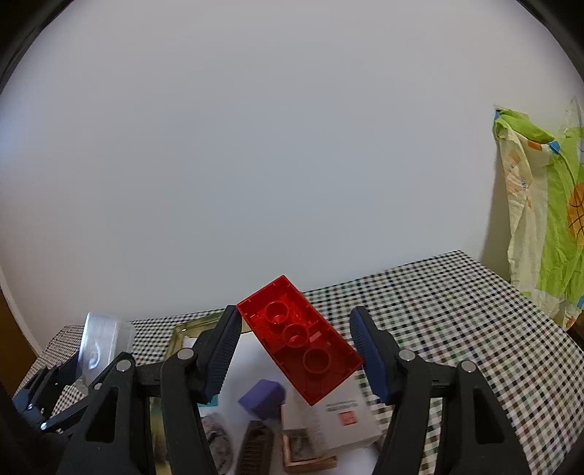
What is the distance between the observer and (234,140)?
0.988ft

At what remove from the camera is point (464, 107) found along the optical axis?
0.28 m

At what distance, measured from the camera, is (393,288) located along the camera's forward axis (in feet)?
1.12

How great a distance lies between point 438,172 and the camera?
328 millimetres

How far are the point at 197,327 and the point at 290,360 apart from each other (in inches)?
9.95

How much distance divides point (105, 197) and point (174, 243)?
0.619 feet

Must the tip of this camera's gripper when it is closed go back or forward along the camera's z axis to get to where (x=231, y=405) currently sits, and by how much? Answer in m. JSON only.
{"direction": "forward", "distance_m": 0.068}

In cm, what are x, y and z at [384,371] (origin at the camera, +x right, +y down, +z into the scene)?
(3.2, 4.5, 6.8)

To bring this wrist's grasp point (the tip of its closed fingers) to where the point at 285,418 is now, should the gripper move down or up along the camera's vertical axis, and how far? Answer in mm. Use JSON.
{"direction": "down", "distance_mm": 100}

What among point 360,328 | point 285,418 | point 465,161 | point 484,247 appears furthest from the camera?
point 484,247

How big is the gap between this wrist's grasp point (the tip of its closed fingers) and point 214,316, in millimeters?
217

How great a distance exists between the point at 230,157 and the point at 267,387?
30.7 centimetres

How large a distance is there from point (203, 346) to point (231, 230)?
0.29 metres

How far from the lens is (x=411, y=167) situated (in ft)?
1.07

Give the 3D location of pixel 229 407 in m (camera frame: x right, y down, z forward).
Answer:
(-0.072, 0.175, 0.193)

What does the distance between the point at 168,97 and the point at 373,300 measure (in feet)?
1.53

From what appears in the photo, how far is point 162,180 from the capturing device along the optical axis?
0.32 metres

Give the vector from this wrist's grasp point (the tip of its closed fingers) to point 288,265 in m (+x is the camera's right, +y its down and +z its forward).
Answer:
(-0.013, -0.007, 0.253)

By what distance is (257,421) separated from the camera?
0.16 m

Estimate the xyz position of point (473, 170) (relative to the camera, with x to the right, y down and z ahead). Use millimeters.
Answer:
(356, -156, 324)

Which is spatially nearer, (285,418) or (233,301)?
(285,418)

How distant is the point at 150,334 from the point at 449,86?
744mm

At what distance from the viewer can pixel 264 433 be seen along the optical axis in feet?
0.49

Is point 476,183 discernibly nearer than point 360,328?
No

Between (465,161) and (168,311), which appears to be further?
(168,311)

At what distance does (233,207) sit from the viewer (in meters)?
0.34

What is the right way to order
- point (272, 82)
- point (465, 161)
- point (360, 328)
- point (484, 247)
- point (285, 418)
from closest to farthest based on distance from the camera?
point (360, 328), point (285, 418), point (272, 82), point (465, 161), point (484, 247)
